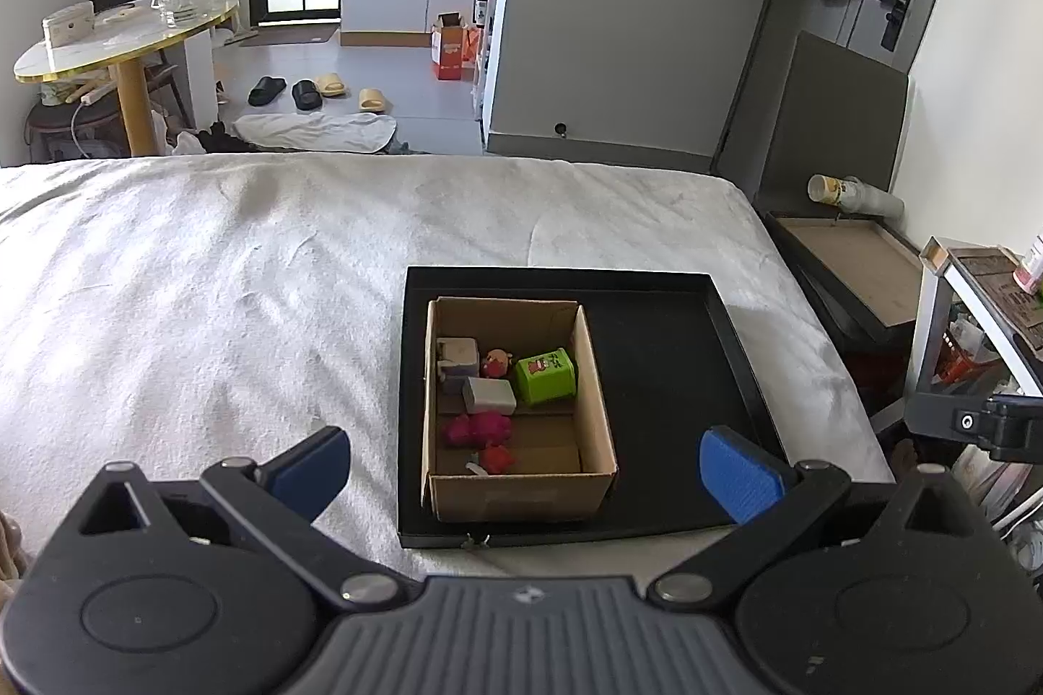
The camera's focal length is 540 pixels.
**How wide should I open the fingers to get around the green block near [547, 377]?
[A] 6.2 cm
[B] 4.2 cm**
A

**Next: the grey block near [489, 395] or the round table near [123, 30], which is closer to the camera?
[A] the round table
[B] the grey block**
B

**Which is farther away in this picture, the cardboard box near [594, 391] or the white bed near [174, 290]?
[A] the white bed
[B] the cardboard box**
A

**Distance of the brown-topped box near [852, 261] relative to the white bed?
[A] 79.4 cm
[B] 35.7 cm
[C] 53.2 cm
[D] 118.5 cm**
D

